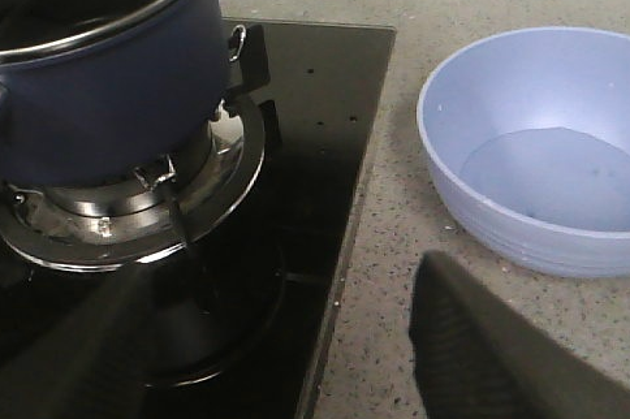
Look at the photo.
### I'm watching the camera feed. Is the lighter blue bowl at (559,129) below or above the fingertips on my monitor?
Above.

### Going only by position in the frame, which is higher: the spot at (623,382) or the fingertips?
The fingertips.

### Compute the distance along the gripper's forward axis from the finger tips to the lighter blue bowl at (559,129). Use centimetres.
~24.9 centimetres.

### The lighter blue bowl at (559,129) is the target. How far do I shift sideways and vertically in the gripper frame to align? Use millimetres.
161 millimetres to the right, then 61 millimetres down.

